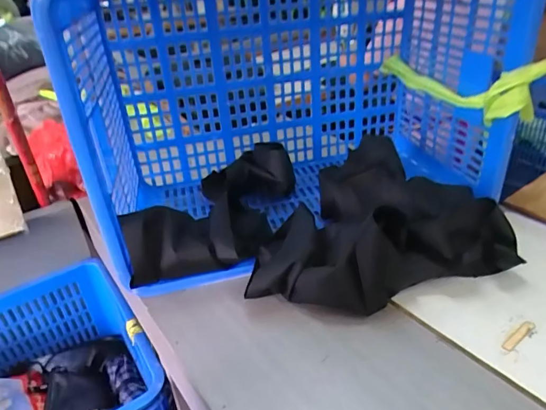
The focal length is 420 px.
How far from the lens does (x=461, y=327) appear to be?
1.686 ft

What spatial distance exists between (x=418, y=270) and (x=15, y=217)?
0.73 metres

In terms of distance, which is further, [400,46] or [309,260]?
[400,46]

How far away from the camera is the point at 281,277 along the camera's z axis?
1.804 ft

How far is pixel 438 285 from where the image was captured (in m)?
0.57

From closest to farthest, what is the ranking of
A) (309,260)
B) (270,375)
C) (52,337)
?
(270,375) → (309,260) → (52,337)

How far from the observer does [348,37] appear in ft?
2.65

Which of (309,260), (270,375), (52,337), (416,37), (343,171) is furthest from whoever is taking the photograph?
(52,337)

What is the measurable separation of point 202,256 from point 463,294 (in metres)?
0.36

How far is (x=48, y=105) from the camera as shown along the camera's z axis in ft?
3.67

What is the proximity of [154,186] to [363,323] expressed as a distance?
0.50 metres

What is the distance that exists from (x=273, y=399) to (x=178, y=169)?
0.51 m

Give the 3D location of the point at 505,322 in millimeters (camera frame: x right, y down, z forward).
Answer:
(287, 145, 515)

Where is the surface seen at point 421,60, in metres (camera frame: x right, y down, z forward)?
(0.284, -0.275, 0.796)

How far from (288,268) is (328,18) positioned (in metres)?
0.52

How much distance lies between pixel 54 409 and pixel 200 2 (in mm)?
795

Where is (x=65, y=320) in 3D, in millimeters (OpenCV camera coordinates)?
(-456, 255, 919)

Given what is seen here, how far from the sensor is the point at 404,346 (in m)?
0.50

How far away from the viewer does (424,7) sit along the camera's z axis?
76.0 cm

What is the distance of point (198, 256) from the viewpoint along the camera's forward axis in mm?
592

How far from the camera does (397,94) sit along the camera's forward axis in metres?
0.87

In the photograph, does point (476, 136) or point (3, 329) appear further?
point (3, 329)

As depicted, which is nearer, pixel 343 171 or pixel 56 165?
pixel 343 171
